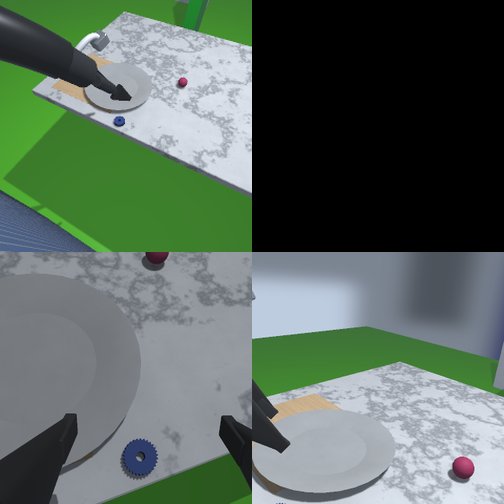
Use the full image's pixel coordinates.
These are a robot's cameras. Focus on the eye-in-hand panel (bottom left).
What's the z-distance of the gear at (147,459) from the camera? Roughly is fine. Approx. 25 cm.
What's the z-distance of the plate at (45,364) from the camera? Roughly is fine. Approx. 29 cm.
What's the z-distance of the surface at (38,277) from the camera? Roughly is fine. Approx. 33 cm.
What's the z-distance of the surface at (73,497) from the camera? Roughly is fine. Approx. 25 cm.
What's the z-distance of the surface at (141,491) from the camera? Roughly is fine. Approx. 110 cm.
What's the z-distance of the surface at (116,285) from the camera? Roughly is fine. Approx. 36 cm.
